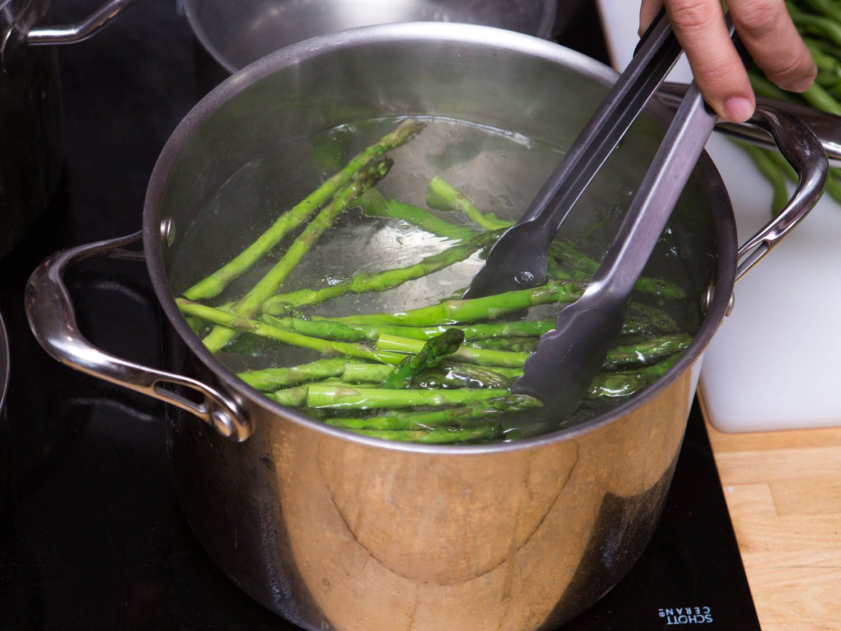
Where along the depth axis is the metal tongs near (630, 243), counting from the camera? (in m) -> 0.570 meters
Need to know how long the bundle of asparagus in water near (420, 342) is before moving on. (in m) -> 0.219 meters
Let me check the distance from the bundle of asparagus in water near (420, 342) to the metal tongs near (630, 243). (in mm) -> 105 millimeters
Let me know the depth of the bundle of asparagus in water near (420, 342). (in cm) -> 61.7 centimeters
